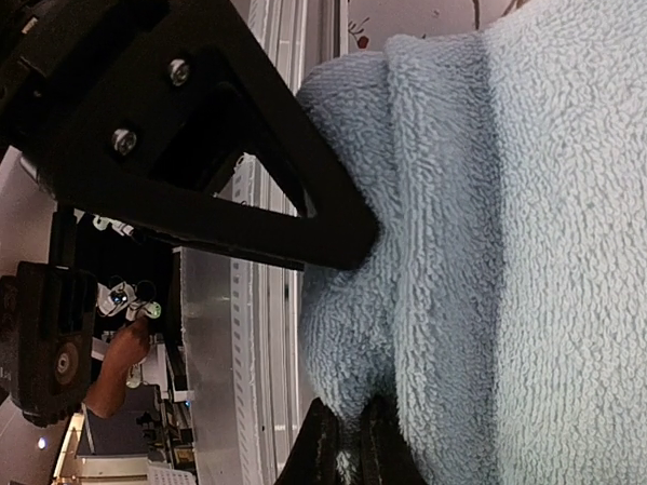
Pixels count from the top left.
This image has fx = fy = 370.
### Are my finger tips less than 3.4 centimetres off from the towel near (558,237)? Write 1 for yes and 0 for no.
0

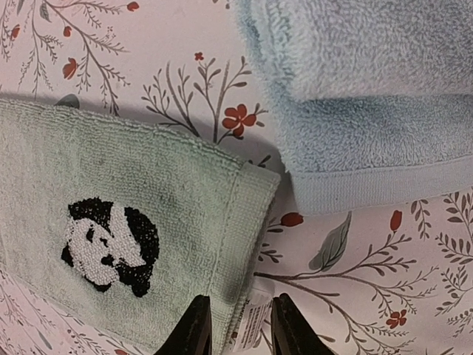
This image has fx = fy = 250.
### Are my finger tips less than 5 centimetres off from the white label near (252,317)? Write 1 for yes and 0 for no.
1

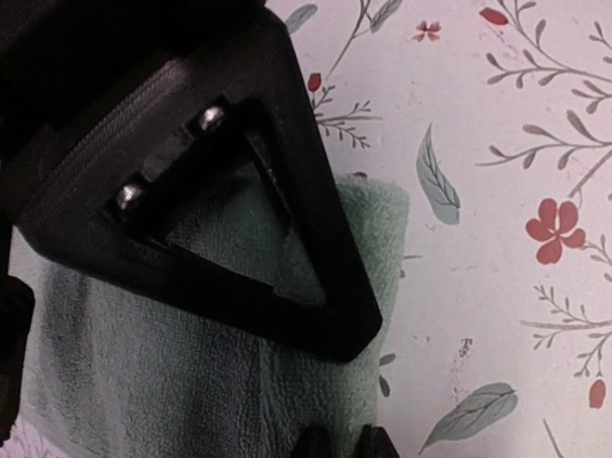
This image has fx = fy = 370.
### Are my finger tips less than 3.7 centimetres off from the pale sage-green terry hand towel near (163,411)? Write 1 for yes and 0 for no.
0

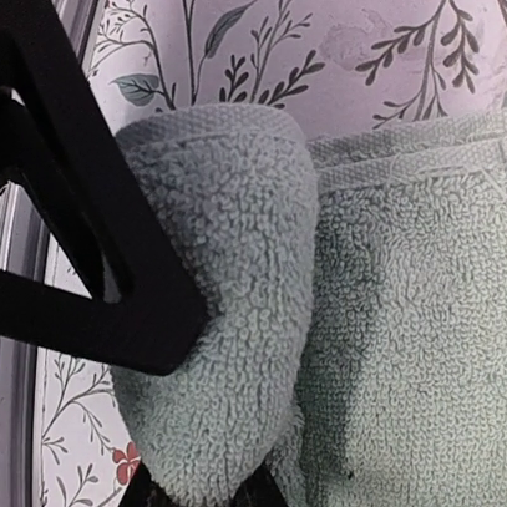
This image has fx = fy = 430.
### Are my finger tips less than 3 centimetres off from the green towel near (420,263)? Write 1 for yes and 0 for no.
0

